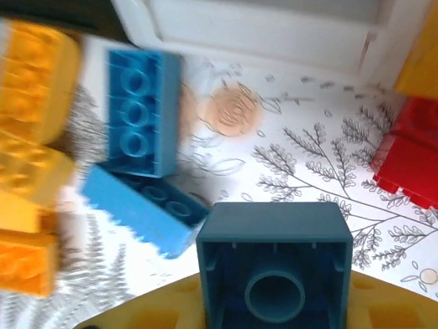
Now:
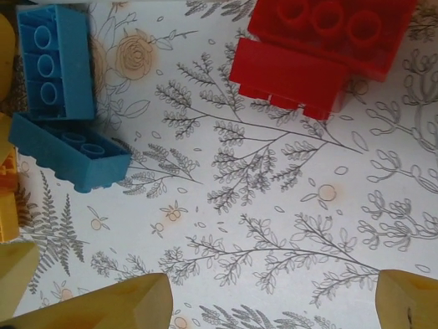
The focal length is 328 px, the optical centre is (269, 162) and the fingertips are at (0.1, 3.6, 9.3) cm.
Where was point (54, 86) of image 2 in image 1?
[142, 138]
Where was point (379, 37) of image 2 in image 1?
out of view
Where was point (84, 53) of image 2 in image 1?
[174, 101]
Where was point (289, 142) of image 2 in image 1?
[398, 225]
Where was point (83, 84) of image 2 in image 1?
[171, 136]
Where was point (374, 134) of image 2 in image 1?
out of view
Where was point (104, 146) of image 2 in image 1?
[189, 206]
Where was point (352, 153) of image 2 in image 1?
out of view
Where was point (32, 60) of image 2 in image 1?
[114, 104]
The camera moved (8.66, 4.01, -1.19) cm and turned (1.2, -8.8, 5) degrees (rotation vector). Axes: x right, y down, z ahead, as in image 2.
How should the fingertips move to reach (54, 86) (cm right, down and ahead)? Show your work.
In image 1: (142, 138)
Lens distortion: small
Corrected for the turn = (142, 138) rotated by (-1.2, 8.8, -5) degrees = (196, 154)
Parallax in x = 196 − 54 = 142 px
Pixels from centre = 196 − 269 = -73 px
Depth = (focal length × move right − pixels from centre × move ahead) / parallax = (328 × 8.66 − (-73) × (-1.19)) / 142 = (2840.48 − 86.87) / 142 = 2753.61 / 142 = 19.4 cm
Right of the camera ≈ -12.9 cm
Down from the camera ≈ -4.5 cm
Offset = (right, down, depth) − fingertips = (-12.9, -4.5, 19.4) − (0.1, 3.6, 9.3) = (-13.0, -8.1, 10.1) cm
If I closed now, would that point be between the fingertips? no
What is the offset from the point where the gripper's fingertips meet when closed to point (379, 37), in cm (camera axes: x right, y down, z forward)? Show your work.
In image 1: out of view, so can't triangulate
Estimated depth ≈ 13.0 cm
Right of the camera = (x − centre x) × depth / focal length = (379 − 269) × 13.0 / 328 = 4.4 cm
Down from the camera = (y − centre y) × depth / focal length = (37 − 162) × 13.0 / 328 = -5.0 cm
Offset = (right, down, depth) − fingertips = (4.4, -5.0, 13.0) − (0.1, 3.6, 9.3) = (4.3, -8.6, 3.7) cm
If I closed now, would that point be between the fingertips? no
